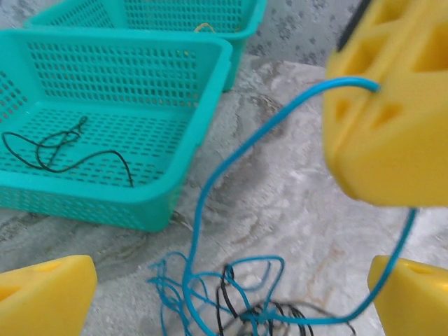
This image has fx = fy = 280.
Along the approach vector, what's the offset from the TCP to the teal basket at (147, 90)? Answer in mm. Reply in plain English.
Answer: 340 mm ahead.
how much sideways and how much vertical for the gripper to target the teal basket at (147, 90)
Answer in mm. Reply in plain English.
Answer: Correction is 122 mm to the left and 2 mm up.
